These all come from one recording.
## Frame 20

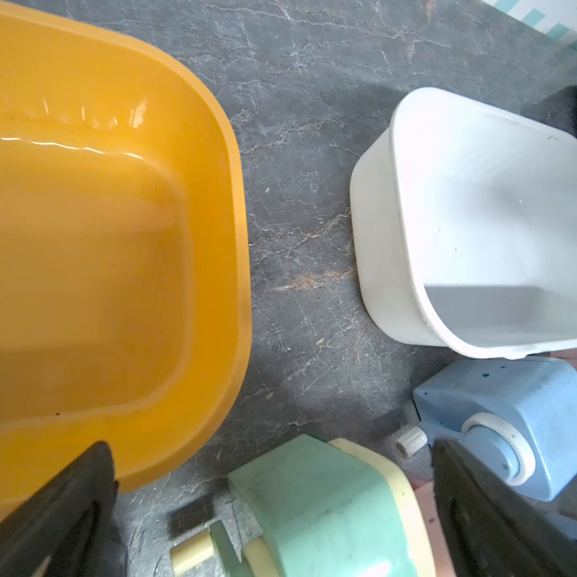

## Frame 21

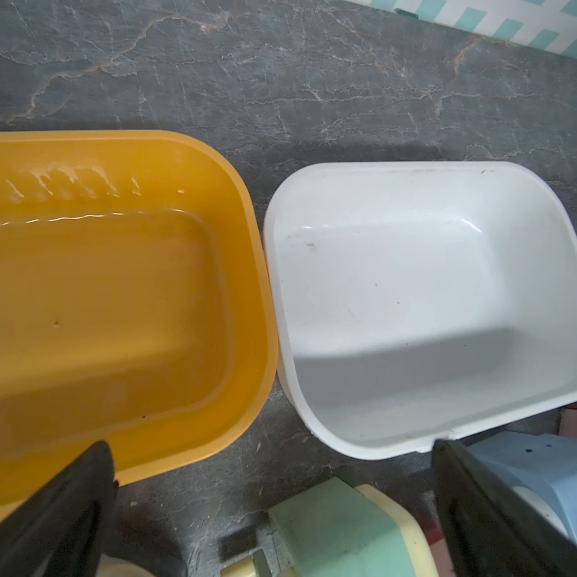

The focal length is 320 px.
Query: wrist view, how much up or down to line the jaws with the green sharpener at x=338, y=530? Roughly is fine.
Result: 8 cm down
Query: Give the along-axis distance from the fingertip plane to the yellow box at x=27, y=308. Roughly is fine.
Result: ~11 cm
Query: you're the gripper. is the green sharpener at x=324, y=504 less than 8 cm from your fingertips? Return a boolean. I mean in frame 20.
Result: true
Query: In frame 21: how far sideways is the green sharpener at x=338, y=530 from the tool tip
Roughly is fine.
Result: 3 cm right
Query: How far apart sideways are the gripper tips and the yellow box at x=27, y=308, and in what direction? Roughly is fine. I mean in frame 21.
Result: 15 cm left
